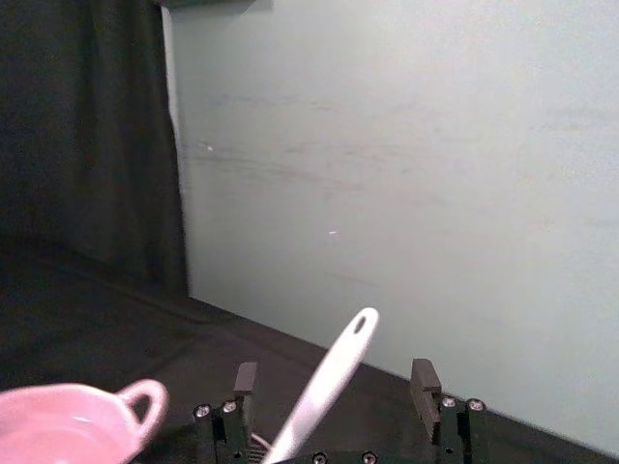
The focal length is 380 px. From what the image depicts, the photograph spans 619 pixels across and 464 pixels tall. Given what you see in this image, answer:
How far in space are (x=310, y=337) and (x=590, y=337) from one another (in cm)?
52.4

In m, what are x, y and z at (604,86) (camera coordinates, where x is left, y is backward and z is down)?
(-0.394, -0.505, -0.196)

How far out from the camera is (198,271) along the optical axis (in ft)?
3.314

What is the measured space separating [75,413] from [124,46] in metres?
0.777

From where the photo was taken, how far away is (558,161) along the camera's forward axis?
0.552m

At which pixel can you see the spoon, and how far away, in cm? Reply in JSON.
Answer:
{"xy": [327, 380], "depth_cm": 18.1}

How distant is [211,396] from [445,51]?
0.581m

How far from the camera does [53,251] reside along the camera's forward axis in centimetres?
73.1

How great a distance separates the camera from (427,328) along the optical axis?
723 millimetres

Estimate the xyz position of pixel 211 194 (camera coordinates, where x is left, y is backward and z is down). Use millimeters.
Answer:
(234, -915, -91)

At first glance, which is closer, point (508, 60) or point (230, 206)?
point (508, 60)

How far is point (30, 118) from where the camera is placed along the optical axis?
759 mm

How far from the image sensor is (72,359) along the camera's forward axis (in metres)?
0.423

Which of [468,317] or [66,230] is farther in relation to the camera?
[66,230]

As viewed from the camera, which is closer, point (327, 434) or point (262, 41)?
point (327, 434)

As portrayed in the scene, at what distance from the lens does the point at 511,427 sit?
0.348m

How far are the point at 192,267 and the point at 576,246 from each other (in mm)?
841

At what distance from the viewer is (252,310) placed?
0.943 m
